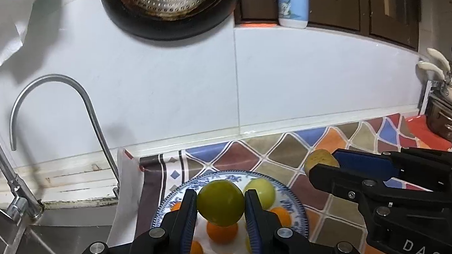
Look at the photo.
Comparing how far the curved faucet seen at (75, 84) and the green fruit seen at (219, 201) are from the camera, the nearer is the green fruit.
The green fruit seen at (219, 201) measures 28 millimetres across.
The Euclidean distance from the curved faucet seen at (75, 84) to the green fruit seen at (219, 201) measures 222 millimetres.
